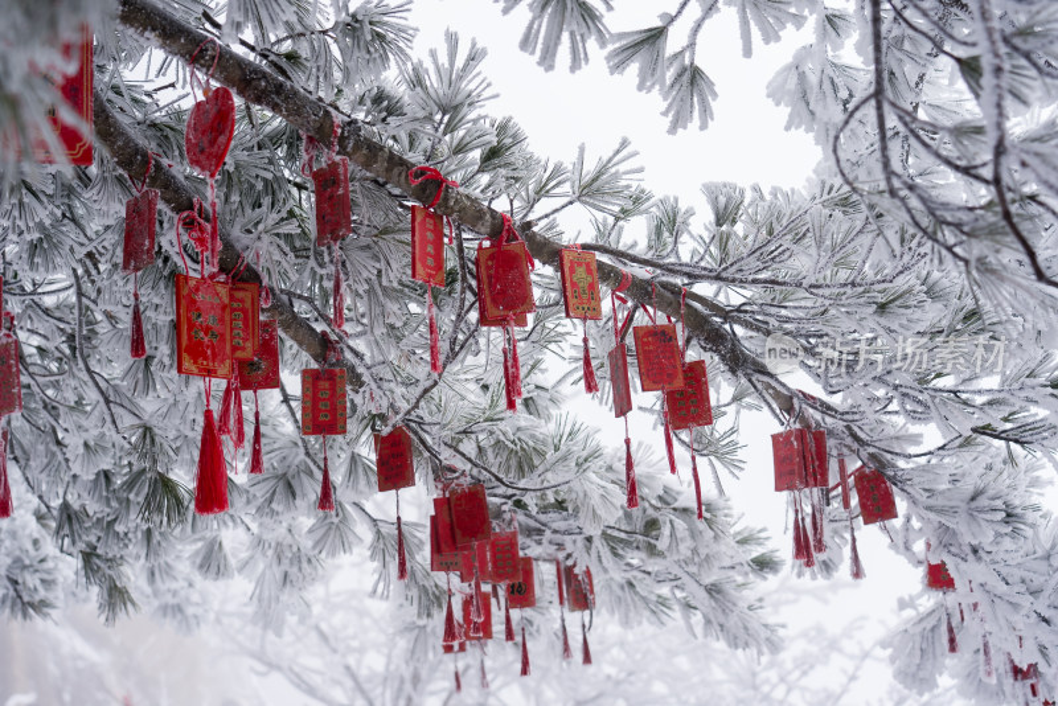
For the red tassel at (210,471), the width is 26 millimeters.
The estimate for the length of the red tassel at (210,471) is 101 millimeters.
For the red tassel at (210,471) versus the hanging red tag at (78,103), the deeper object is the red tassel.
Judging from the image, the hanging red tag at (78,103) is about 99 millimeters long.
